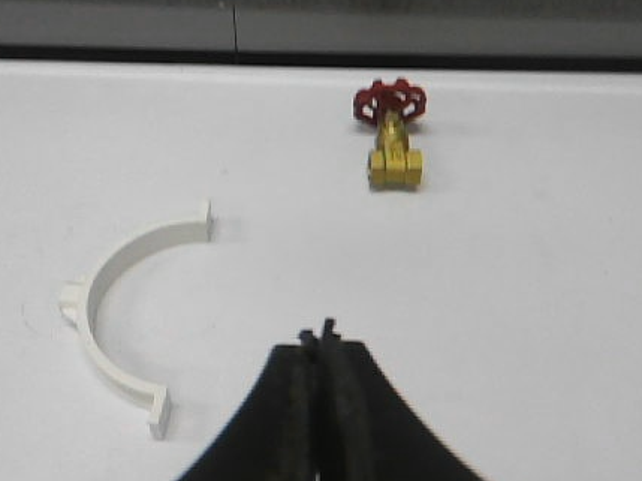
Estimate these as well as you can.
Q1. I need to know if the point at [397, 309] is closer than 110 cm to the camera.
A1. yes

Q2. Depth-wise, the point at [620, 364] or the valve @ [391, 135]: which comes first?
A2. point at [620, 364]

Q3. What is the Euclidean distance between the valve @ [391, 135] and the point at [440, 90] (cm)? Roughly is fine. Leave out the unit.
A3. 10

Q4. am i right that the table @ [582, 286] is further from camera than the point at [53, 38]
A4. no

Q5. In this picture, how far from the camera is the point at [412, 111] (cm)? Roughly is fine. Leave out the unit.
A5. 52

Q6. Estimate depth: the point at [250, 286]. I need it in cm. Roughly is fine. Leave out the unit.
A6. 44

